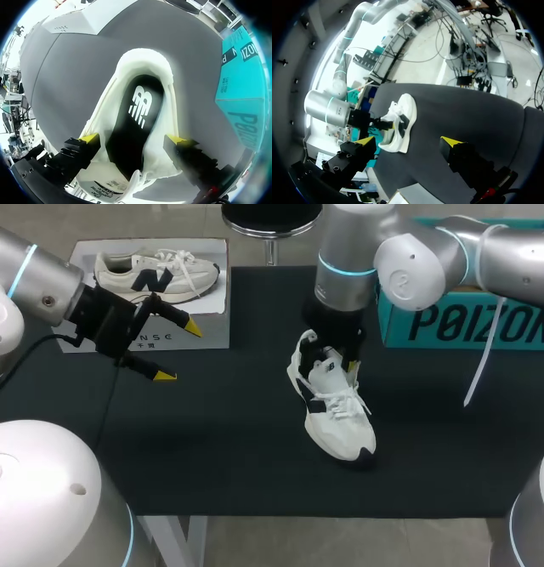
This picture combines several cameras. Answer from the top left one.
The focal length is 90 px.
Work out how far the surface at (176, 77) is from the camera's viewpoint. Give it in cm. 16.7
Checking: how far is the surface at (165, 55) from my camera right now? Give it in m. 0.169
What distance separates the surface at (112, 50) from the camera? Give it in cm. 17.7
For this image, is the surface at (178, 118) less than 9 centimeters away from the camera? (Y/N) N.
